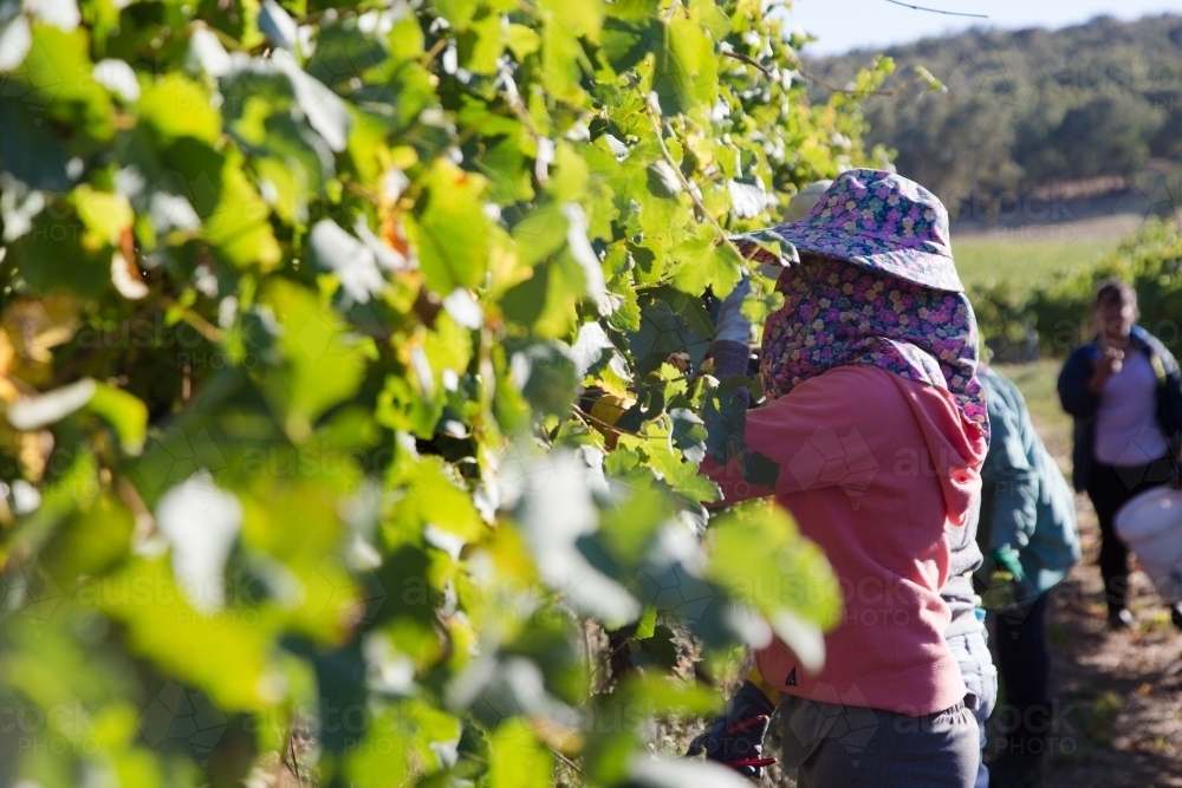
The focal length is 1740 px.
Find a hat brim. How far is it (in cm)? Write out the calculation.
Pixel: (856, 253)
Endpoints: (733, 239), (955, 269)
Size in the image = √((955 − 733)² + (269 − 239)²) = 224 px
Physical size ≈ 35.0 cm
Depth = focal length × physical size / size in the image = 1740 × 35.0 / 224 = 271.9 cm
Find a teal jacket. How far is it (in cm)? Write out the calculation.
Pixel: (1024, 494)
Endpoints: (995, 371), (1045, 591)
Size in the image = √((1045 − 995)² + (591 − 371)²) = 226 px
Physical size ≈ 51.8 cm
Depth = focal length × physical size / size in the image = 1740 × 51.8 / 226 = 398.8 cm
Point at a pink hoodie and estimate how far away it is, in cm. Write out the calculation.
Pixel: (871, 528)
Endpoints: (855, 365), (890, 710)
Size in the image = √((890 − 855)² + (710 − 365)²) = 347 px
Physical size ≈ 53.5 cm
Depth = focal length × physical size / size in the image = 1740 × 53.5 / 347 = 268.3 cm
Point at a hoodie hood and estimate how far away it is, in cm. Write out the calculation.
Pixel: (949, 447)
Endpoints: (924, 384), (974, 529)
Size in the image = √((974 − 924)² + (529 − 384)²) = 153 px
Physical size ≈ 23.4 cm
Depth = focal length × physical size / size in the image = 1740 × 23.4 / 153 = 266.1 cm
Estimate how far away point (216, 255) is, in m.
1.523
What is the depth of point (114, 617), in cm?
136.0
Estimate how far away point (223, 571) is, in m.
1.361
